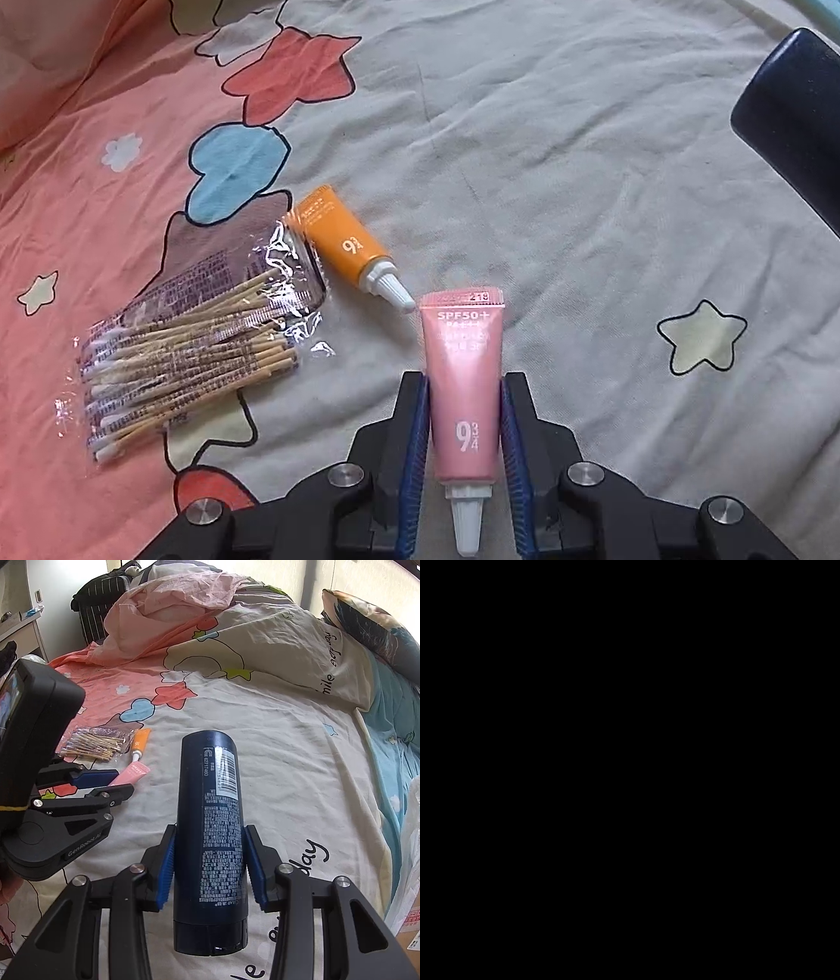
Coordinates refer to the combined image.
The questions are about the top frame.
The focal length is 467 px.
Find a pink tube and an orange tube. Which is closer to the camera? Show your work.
Pink tube: at (461, 395), depth: about 11.6 cm
Orange tube: at (344, 247), depth: about 16.0 cm
Depths: 11.6 < 16.0
Closer to the camera: pink tube
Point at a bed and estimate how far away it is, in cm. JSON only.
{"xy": [630, 130], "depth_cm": 18.6}
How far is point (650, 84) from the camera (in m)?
0.198
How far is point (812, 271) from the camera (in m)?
0.147
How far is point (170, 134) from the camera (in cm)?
21.6
